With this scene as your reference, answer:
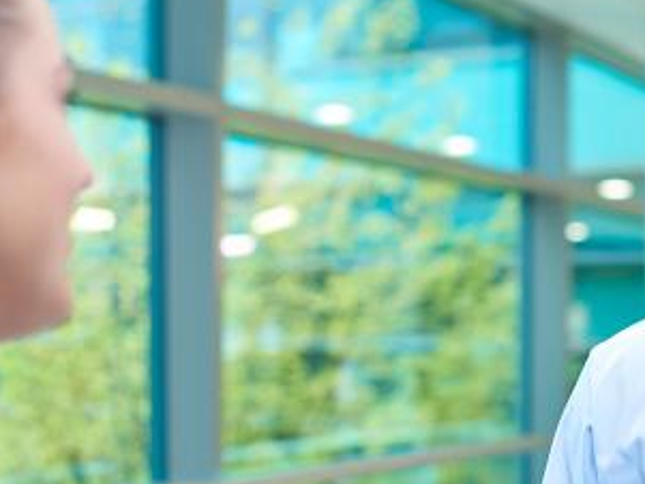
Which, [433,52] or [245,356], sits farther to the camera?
[433,52]

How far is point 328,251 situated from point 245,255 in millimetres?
511

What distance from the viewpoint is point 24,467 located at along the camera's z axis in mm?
4340

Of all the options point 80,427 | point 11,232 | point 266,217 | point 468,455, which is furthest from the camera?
point 468,455

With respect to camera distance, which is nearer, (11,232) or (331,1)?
(11,232)

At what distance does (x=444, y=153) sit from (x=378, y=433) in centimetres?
119

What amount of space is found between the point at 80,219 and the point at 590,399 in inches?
115

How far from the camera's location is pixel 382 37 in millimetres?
6115

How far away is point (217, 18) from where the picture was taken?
4885 millimetres

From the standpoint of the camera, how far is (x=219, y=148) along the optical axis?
487cm

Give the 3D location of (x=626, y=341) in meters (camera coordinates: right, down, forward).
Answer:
(0.36, 0.12, 1.86)

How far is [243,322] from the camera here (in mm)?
5260

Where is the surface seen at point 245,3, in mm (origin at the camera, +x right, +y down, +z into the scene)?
(-251, -782, 5313)

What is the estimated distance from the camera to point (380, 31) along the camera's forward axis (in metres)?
6.11

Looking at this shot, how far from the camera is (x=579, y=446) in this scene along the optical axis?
1.82 m

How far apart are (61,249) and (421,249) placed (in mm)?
5464

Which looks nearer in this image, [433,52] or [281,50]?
[281,50]

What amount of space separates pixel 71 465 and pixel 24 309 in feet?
12.1

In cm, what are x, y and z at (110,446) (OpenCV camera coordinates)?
(-61, 59, 467)

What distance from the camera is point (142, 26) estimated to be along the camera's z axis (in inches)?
190

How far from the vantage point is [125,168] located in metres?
4.74

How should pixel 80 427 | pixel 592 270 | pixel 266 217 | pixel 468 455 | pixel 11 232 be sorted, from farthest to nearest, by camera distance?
pixel 592 270, pixel 468 455, pixel 266 217, pixel 80 427, pixel 11 232

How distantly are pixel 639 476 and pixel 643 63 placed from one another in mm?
6459
